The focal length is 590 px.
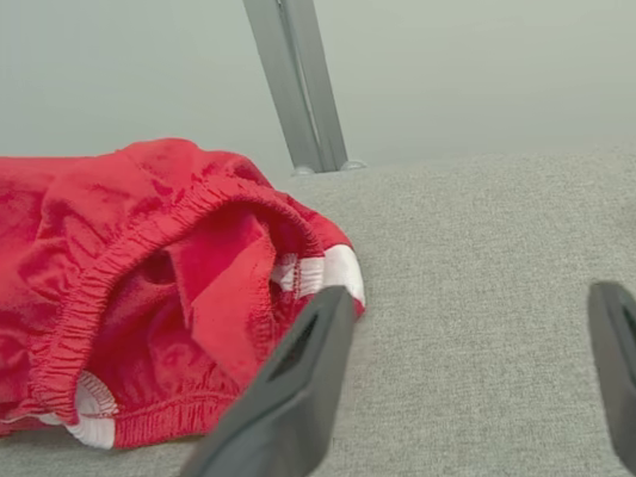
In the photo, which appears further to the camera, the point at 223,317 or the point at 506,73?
the point at 506,73

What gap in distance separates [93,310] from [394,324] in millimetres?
133

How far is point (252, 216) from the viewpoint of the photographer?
11.22 inches

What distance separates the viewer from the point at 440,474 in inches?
8.78

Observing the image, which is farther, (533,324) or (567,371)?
(533,324)

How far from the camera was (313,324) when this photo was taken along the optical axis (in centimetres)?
9.9

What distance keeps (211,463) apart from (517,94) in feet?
2.358

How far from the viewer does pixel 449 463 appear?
225mm

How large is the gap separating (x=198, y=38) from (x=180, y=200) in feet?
1.701

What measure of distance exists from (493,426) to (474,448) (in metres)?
0.013

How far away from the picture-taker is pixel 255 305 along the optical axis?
0.811 ft

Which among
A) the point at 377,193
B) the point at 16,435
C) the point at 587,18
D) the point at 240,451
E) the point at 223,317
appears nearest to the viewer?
the point at 240,451

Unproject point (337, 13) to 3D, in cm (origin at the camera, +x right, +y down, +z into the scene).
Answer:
(2.4, -26.2, 70.1)

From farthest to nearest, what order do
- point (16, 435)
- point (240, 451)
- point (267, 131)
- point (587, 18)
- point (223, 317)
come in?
point (267, 131), point (587, 18), point (16, 435), point (223, 317), point (240, 451)

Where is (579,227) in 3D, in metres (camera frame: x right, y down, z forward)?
(0.157, -0.007, 0.335)

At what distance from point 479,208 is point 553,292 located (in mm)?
105

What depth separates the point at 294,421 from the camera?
3.27 inches

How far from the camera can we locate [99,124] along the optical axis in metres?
0.831

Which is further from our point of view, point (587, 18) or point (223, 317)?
point (587, 18)

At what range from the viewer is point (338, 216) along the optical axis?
16.15 inches

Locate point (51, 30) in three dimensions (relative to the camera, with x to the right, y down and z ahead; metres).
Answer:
(-0.307, -0.246, 0.775)

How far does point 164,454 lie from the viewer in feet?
0.875

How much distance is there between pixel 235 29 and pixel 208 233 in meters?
0.516
